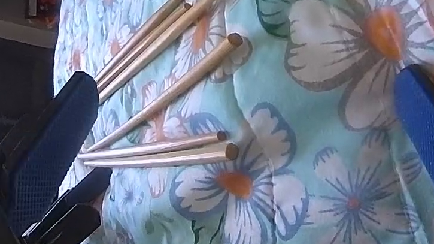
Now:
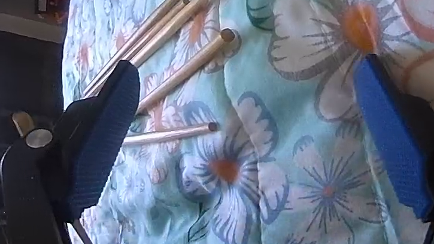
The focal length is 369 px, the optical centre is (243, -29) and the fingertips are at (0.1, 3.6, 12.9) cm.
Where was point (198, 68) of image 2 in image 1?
[203, 76]
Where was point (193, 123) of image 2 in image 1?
[199, 133]
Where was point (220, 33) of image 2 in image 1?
[227, 39]
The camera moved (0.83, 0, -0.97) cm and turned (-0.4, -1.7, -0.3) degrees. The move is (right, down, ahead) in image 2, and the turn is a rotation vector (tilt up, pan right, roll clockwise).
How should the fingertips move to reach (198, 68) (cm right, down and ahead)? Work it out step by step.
Match in image 1: (203, 76)
Lens distortion: small
Without the rotation = (203, 76) rotated by (0.4, 1.7, 0.3) degrees = (214, 73)
Parallax in x = 214 - 198 = 16 px
Pixels from centre = 214 - 243 = -29 px
Depth = (focal length × move right - pixels from centre × move ahead) / parallax = (369 × 0.83 - (-29) × (-0.97)) / 16 = (306.27 - 28.13) / 16 = 278.14 / 16 = 17.4 cm
Right of the camera = (x - centre x) × depth / focal length = (198 - 243) × 17.4 / 369 = -2.1 cm
Down from the camera = (y - centre y) × depth / focal length = (68 - (-29)) × 17.4 / 369 = 4.6 cm
Offset = (right, down, depth) - fingertips = (-2.1, 4.6, 17.4) - (0.1, 3.6, 12.9) = (-2.2, 1.0, 4.5) cm
Between the fingers? no
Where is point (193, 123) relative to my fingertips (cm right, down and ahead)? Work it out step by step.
Match in image 1: (199, 133)
Lens distortion: large, but it mostly cancels out here
Without the rotation = (199, 133) rotated by (0.4, 1.7, 0.3) degrees = (209, 129)
Parallax in x = 209 - 193 = 16 px
Pixels from centre = 209 - 243 = -34 px
Depth = (focal length × move right - pixels from centre × move ahead) / parallax = (369 × 0.83 - (-34) × (-0.97)) / 16 = (306.27 - 32.98) / 16 = 273.29 / 16 = 17.1 cm
Right of the camera ≈ -2.5 cm
Down from the camera ≈ 7.5 cm
Offset = (right, down, depth) - fingertips = (-2.5, 7.5, 17.1) - (0.1, 3.6, 12.9) = (-2.6, 3.9, 4.2) cm
Between the fingers? no
